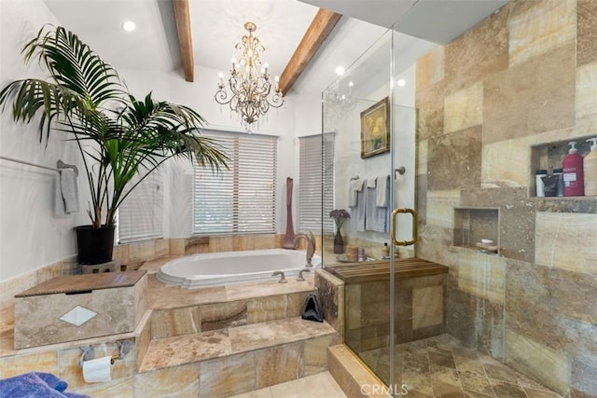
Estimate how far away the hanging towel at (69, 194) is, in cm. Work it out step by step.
Endpoints: (67, 168), (70, 214)
Real span ≈ 33.4 cm
Apparent span = √((70 - 67)² + (214 - 168)²) = 46 px
Focal length ≈ 250 px
Distance from the camera = focal length · real span / apparent span = 250 · 33.4 / 46 = 181.5 cm
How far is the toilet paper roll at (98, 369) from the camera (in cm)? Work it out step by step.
Endpoints: (81, 369), (111, 369)
Real span ≈ 14.9 cm
Apparent span = 111 - 81 = 30 px
Distance from the camera = focal length · real span / apparent span = 250 · 14.9 / 30 = 124.2 cm
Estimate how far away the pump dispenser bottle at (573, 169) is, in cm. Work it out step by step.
Endpoints: (572, 141), (573, 196)
Real span ≈ 31.3 cm
Apparent span = √((573 - 572)² + (196 - 141)²) = 55 px
Distance from the camera = focal length · real span / apparent span = 250 · 31.3 / 55 = 142.3 cm
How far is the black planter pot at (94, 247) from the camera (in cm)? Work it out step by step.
Endpoints: (76, 245), (113, 245)
Real span ≈ 27.5 cm
Apparent span = 113 - 76 = 37 px
Distance from the camera = focal length · real span / apparent span = 250 · 27.5 / 37 = 185.8 cm
